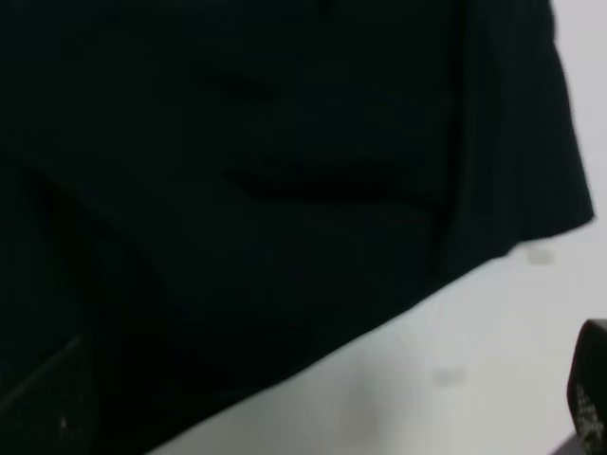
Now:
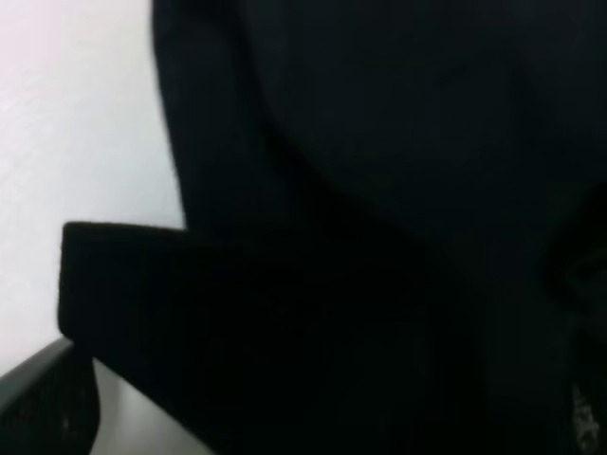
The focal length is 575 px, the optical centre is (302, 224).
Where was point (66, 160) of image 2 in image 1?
out of view
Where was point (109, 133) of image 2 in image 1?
out of view
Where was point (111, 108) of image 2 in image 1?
out of view
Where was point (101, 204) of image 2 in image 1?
out of view
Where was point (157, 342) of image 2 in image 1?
out of view
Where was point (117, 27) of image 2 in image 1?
out of view
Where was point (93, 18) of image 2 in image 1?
out of view
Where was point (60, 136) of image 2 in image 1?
out of view
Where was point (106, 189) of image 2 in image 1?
out of view
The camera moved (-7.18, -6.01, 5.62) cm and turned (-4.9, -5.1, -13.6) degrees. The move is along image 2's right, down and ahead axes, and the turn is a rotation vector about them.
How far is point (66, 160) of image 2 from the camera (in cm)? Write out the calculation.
Same point in image 1: out of view, so can't triangulate
Estimated depth: about 12.4 cm
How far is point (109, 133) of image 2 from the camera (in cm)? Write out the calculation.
Same point in image 1: out of view, so can't triangulate
Estimated depth: about 12.8 cm
